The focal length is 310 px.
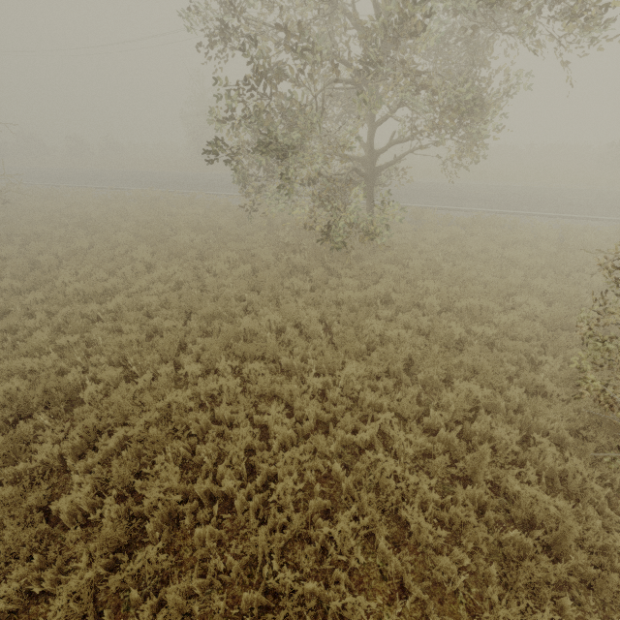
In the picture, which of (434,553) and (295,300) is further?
(295,300)

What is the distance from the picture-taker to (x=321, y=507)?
4523mm

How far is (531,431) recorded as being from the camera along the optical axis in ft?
18.0

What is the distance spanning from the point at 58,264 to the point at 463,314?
14706 millimetres

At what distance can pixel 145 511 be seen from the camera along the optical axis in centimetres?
437

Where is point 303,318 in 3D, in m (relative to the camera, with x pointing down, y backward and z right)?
(0.22, -8.26, -0.17)

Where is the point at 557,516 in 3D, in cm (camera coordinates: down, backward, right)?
(276, -414, 331)

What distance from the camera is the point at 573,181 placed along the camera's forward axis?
22438mm

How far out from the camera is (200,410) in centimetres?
561

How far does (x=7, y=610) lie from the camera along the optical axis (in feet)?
11.9

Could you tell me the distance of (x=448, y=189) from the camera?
20.2 m

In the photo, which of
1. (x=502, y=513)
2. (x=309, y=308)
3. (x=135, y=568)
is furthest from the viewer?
(x=309, y=308)

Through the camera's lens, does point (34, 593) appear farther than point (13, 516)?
No

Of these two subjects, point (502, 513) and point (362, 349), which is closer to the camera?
point (502, 513)

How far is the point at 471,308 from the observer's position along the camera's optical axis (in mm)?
8242

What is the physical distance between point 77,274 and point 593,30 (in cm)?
1535

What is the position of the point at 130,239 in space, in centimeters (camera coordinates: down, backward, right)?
(-297, -1312, -761)

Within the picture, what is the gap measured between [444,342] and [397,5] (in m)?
7.20

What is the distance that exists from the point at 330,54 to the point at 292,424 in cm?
896

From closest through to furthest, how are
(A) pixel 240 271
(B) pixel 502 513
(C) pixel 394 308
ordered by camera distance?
(B) pixel 502 513 < (C) pixel 394 308 < (A) pixel 240 271

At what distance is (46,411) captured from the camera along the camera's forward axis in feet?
20.1

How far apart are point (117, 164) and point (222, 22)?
33513 mm
